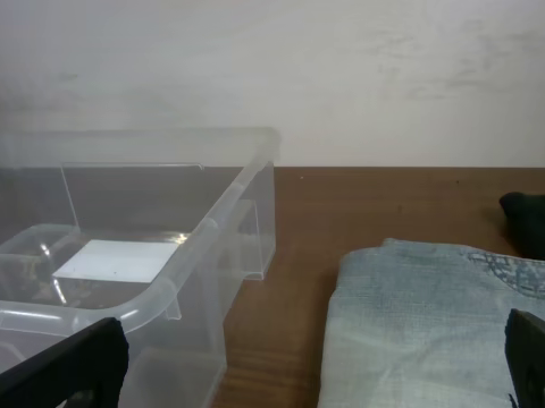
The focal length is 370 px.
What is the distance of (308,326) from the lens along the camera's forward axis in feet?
1.074

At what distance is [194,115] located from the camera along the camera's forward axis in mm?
646

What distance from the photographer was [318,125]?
0.601 m

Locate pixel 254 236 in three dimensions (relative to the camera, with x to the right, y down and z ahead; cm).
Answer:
(-1.6, 3.2, 36.3)

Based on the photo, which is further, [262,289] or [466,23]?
[466,23]

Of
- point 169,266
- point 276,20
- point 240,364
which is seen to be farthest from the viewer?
point 276,20

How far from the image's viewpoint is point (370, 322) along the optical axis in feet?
0.869

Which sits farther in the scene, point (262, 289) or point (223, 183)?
point (223, 183)

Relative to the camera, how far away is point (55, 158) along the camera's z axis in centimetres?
47.9

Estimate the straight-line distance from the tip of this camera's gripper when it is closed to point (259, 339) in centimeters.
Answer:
24.2

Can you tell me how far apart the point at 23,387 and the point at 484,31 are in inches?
23.43

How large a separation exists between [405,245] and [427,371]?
103mm

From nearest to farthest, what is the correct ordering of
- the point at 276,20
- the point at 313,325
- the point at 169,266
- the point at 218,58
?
the point at 169,266, the point at 313,325, the point at 276,20, the point at 218,58

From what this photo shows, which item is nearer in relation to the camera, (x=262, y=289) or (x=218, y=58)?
(x=262, y=289)

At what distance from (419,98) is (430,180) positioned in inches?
5.01

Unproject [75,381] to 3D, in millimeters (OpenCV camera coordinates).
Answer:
(-41, 37, 79)

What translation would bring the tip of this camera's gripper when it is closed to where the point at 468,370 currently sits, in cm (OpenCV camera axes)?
(11.6, 7.0, 12.7)

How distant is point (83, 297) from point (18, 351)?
0.180 metres

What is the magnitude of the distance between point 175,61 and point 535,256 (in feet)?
1.872

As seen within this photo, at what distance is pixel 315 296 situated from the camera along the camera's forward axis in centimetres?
36.0

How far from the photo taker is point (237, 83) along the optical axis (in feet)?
1.971

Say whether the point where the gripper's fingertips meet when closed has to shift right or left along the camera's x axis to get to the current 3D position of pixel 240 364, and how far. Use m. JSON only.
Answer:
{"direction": "left", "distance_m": 0.033}

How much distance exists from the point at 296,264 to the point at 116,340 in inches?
12.66

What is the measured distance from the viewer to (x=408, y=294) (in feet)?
0.884

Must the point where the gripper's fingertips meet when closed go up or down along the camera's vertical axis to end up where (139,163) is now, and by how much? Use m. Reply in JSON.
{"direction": "up", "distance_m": 0.083}

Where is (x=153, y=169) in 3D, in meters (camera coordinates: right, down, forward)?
(-0.140, -0.041, 0.451)

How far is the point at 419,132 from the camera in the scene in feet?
1.858
